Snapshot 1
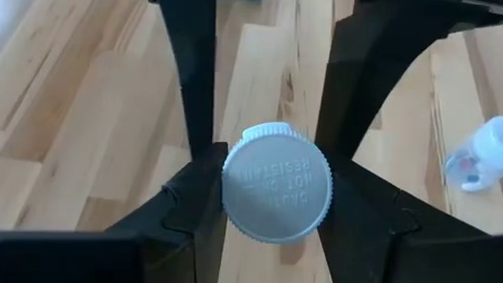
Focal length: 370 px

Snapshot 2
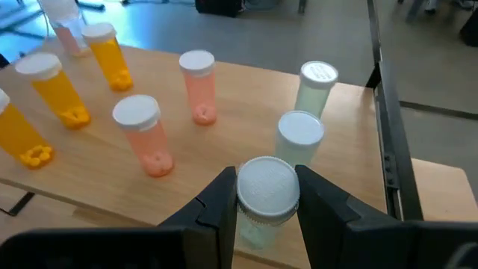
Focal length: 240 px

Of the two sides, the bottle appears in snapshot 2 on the left.
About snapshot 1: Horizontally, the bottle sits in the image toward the right.
